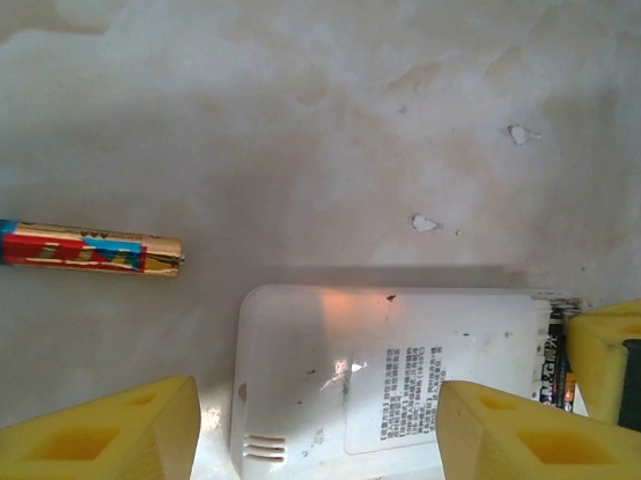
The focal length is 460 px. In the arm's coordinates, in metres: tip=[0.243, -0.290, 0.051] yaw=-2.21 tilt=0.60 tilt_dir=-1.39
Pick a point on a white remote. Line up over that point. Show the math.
White remote: at (381, 382)
Going straight down, the gripper lands at: (278, 367)
Offset right in the picture ≈ 0.028 m
Offset up in the picture ≈ -0.006 m
Picture right, in the arm's axes = (cos(yaw), sin(yaw)) = (cos(-2.21), sin(-2.21)) = (-0.597, -0.803)
Picture up, in the arm's axes = (-sin(yaw), cos(yaw)) = (0.803, -0.597)
Move = offset right × picture right + offset up × picture up = 0.028 × (-0.597, -0.803) + (-0.006) × (0.803, -0.597) = (-0.022, -0.019) m
Target = tip + move = (0.243, -0.290) + (-0.022, -0.019) = (0.221, -0.309) m
Length of the move = √((-0.022)² + (-0.019)²) = 0.029 m
Already lined up (within 0.02 m)? 0.029 ≥ 0.02, so no
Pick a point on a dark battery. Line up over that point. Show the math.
Dark battery: at (560, 373)
Going straight down, the gripper lands at: (278, 367)
Offset right in the picture ≈ 0.098 m
Offset up in the picture ≈ -0.013 m
Picture right, in the arm's axes = (cos(yaw), sin(yaw)) = (cos(-2.21), sin(-2.21)) = (-0.597, -0.803)
Picture up, in the arm's axes = (-sin(yaw), cos(yaw)) = (0.803, -0.597)
Move = offset right × picture right + offset up × picture up = 0.098 × (-0.597, -0.803) + (-0.013) × (0.803, -0.597) = (-0.069, -0.071) m
Target = tip + move = (0.243, -0.290) + (-0.069, -0.071) = (0.174, -0.361) m
Length of the move = √((-0.069)² + (-0.071)²) = 0.099 m
Already lined up (within 0.02 m)? 0.099 ≥ 0.02, so no
